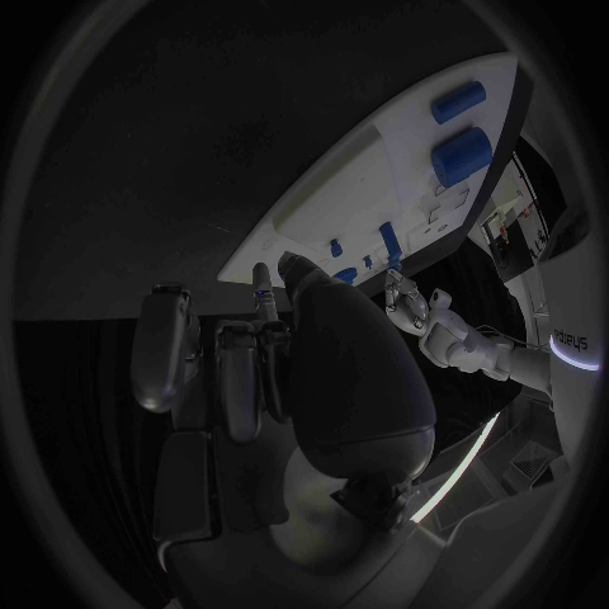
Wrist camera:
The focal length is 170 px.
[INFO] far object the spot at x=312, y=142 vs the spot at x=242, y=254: the spot at x=242, y=254
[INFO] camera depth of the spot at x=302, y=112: 0.08 m
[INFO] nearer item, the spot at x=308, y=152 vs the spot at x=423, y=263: the spot at x=308, y=152
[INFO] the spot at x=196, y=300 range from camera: 0.24 m
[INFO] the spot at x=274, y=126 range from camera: 0.08 m
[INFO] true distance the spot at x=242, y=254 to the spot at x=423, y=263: 0.65 m
